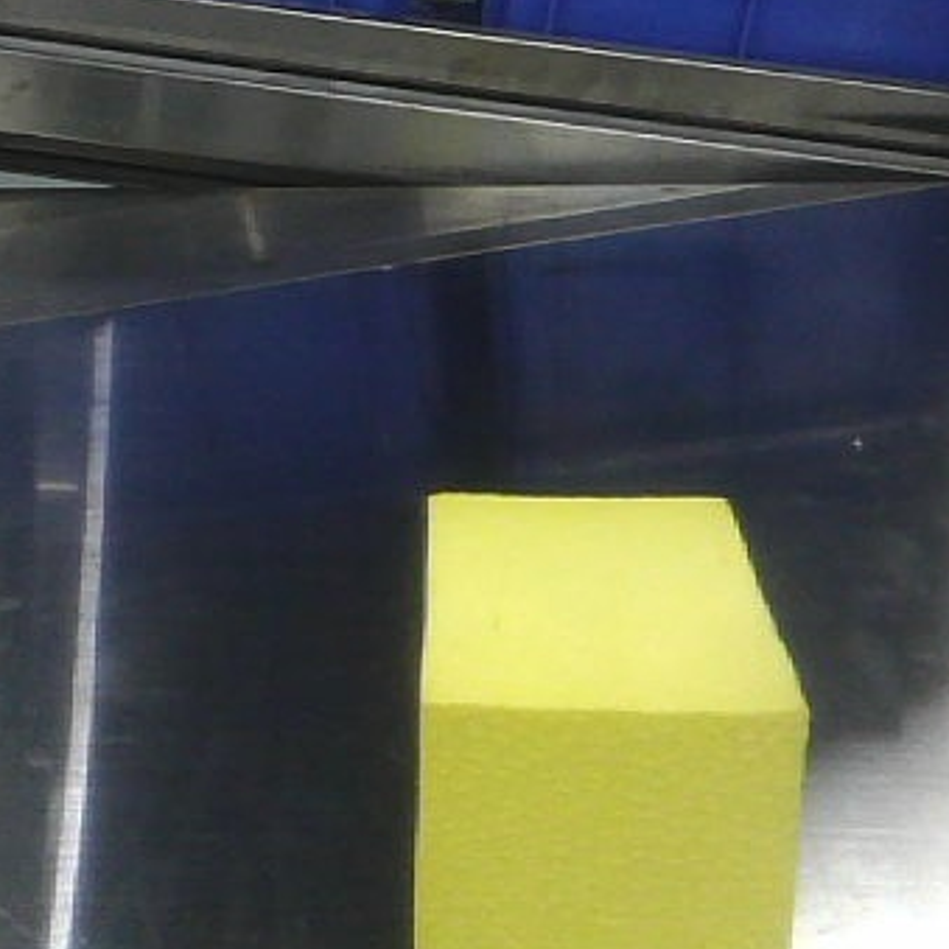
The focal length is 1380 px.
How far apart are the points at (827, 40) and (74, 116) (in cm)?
38.3
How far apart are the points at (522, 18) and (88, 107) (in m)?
0.227
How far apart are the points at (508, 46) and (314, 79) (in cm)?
9.9
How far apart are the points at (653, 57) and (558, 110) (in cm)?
5.8
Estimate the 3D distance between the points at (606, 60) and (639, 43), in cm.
3.3
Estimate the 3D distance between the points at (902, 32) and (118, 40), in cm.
39.7
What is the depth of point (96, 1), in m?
0.682
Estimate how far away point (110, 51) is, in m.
0.682
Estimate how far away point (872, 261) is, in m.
0.754
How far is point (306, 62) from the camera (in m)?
0.686
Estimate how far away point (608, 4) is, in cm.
70.7
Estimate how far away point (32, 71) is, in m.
0.649
